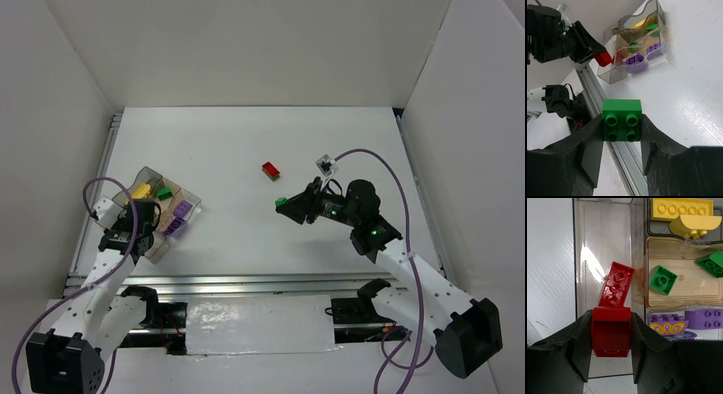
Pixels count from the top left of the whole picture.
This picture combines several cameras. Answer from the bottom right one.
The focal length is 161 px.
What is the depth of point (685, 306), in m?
0.196
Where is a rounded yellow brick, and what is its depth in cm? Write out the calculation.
Location: (695, 225)
Opposite edges: (669, 226), (716, 228)
Size in the image = sqrt((716 - 669)^2 + (228 - 226)^2) = 47 px
True size: about 6.3 cm
Depth = focal length * true size / size in the image = 161 * 6.3 / 47 = 21.6 cm
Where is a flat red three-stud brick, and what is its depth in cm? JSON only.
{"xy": [618, 284], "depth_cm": 20.9}
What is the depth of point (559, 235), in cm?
21.8
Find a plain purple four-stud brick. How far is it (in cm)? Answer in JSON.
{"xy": [709, 318], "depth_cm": 23.6}
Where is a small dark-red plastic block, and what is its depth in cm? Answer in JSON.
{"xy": [610, 338], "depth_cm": 12.7}
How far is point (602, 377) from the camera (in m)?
0.235
